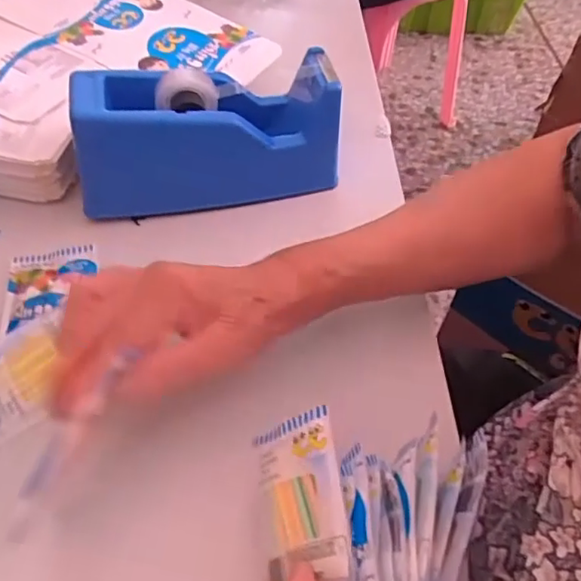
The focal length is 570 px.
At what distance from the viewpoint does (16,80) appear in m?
0.46

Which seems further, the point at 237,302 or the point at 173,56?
the point at 173,56

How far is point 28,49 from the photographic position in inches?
19.08

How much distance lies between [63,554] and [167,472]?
0.08m

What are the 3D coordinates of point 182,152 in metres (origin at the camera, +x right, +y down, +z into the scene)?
(-0.079, -0.101, 0.408)

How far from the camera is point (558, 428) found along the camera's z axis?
11.46 inches

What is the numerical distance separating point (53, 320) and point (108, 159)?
121mm

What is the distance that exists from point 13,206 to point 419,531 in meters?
0.38

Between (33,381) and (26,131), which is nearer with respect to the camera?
(33,381)

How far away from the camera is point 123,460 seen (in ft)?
1.27

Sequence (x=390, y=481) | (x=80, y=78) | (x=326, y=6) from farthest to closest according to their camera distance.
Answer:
1. (x=326, y=6)
2. (x=80, y=78)
3. (x=390, y=481)

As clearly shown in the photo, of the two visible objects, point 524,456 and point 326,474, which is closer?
point 326,474

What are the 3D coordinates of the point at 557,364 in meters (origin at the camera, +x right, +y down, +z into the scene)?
(0.299, 0.082, 0.674)

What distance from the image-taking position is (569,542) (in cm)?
26.1

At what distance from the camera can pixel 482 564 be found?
30.7 cm

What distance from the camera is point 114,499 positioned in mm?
378

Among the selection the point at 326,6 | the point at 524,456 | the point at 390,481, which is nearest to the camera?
the point at 390,481

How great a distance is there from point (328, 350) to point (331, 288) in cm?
8.9

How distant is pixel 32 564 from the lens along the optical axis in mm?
351

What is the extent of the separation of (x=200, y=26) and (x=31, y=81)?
0.588 ft

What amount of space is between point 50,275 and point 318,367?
0.671 feet

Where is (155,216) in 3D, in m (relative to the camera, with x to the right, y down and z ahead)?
(-0.108, -0.059, 0.443)

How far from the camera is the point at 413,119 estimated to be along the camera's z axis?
1.55 m
